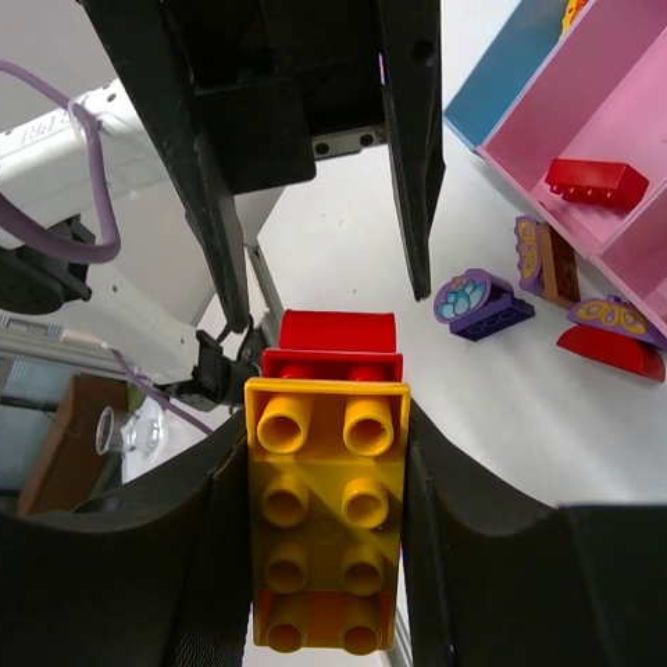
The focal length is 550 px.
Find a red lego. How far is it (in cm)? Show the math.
Position in the image: (616, 186)
Edge pixels: (593, 204), (600, 161)
Size in the image = sqrt((600 - 593)^2 + (204 - 161)^2) = 44 px
True size ≈ 3.0 cm
Depth = focal length * true size / size in the image = 550 * 3.0 / 44 = 37.5 cm
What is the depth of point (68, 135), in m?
0.332
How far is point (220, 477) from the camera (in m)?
0.088
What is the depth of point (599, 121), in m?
0.425
